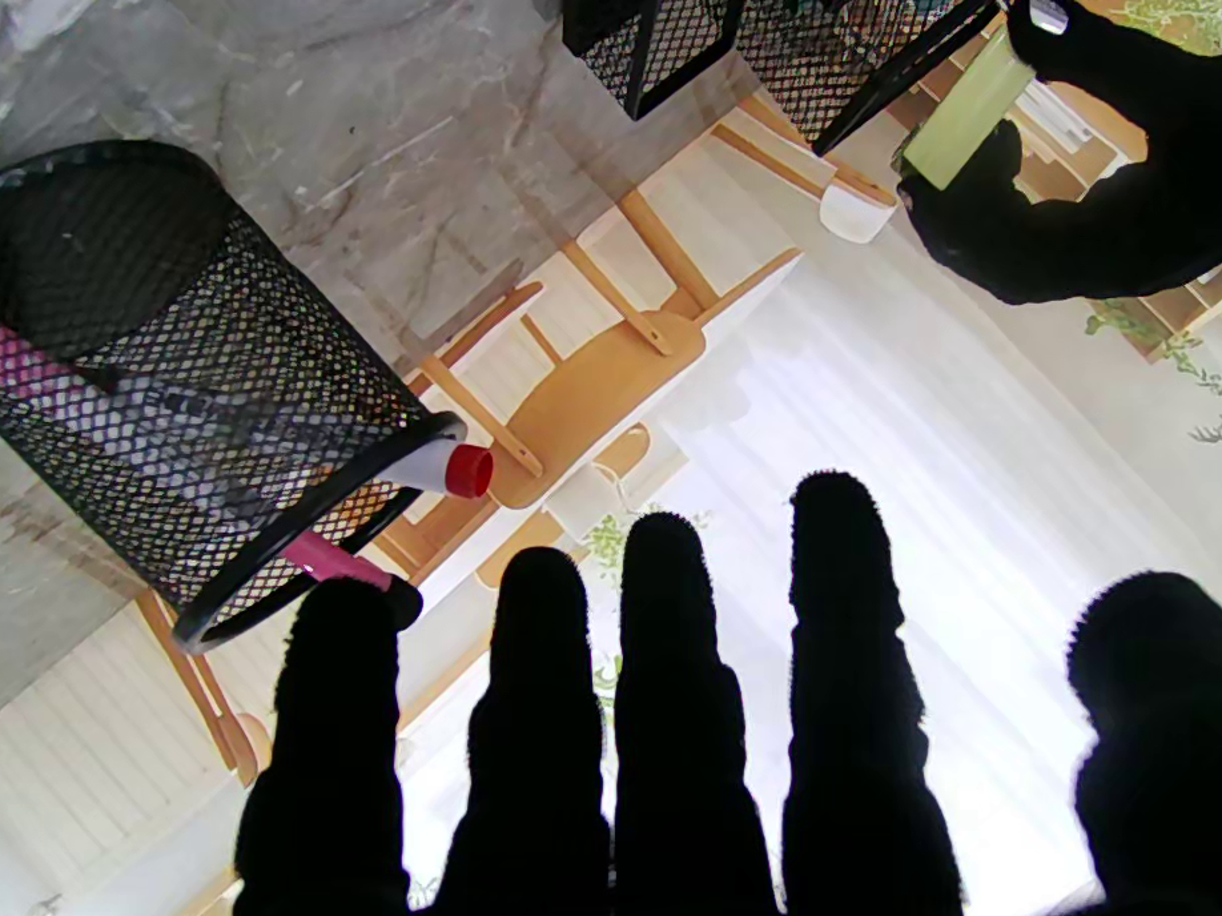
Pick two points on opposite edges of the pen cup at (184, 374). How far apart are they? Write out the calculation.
Physical size ≈ 7.8 cm
Opposite edges: (57, 493), (298, 269)
Size in pixels = √((298 - 57)² + (493 - 269)²) = 329 px
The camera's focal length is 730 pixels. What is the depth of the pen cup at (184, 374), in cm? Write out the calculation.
Distance = focal length × physical size / size in pixels = 730 × 7.8 / 329 = 17.3 cm
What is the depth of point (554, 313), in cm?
49.4
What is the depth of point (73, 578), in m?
0.35
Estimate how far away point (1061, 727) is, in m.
0.46
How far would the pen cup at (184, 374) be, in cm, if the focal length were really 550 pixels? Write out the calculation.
Distance = focal length × physical size / size in pixels = 550 × 7.8 / 329 = 13.0 cm
